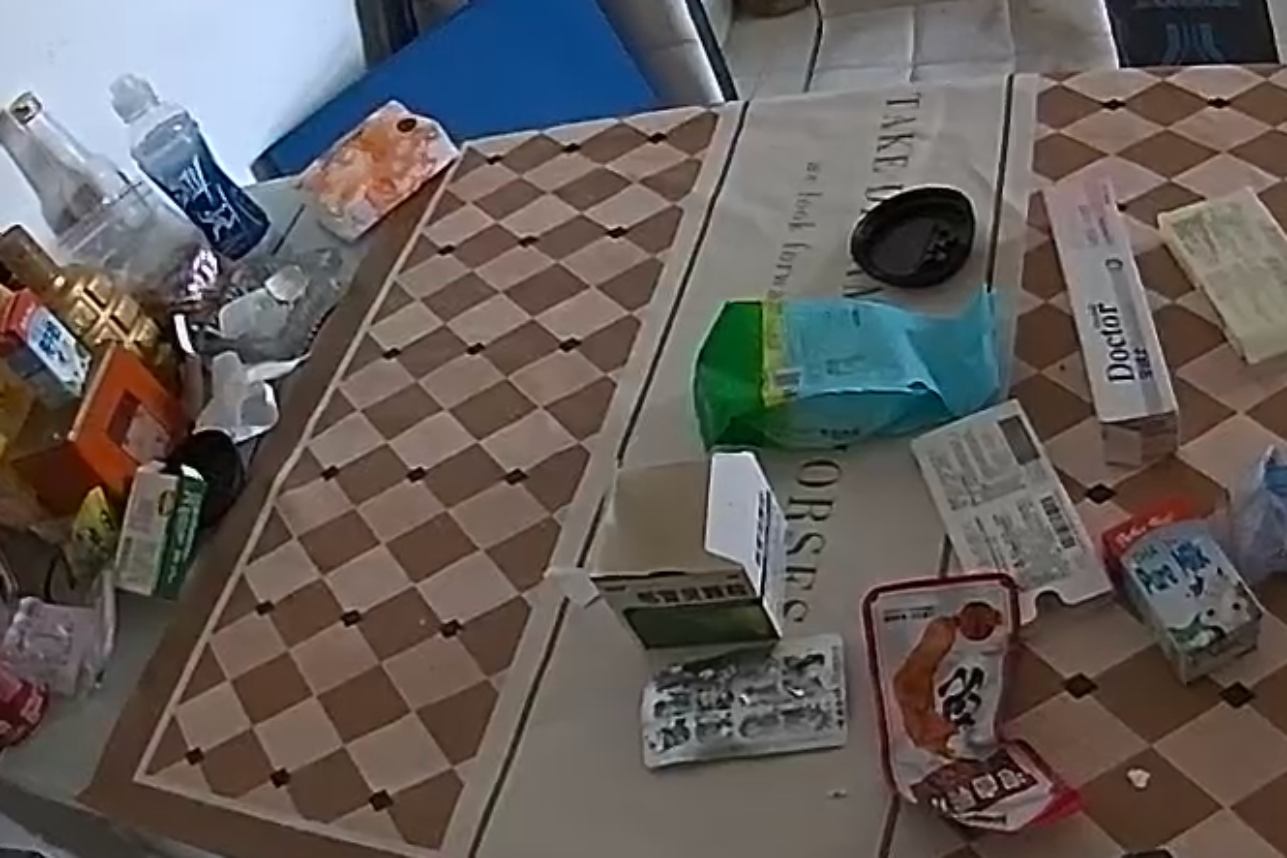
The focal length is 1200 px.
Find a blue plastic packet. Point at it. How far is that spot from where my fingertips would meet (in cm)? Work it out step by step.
Where the fingertips would meet: pixel (592, 849), depth: about 12.9 cm
Blue plastic packet: pixel (800, 378), depth: about 70.1 cm
Forward = object depth - fingertip depth = 70.1 - 12.9 = 57.2 cm
Right of the fingertips: about 12.8 cm
Down from the fingertips: about -11.9 cm
Straight-line distance = sqrt(forward^2 + right^2 + down^2) = sqrt(57.2^2 + 12.8^2 + (-11.9)^2) = 59.8 cm
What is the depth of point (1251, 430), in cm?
59.8
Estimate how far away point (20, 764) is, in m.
0.852
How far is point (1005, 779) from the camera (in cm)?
54.4
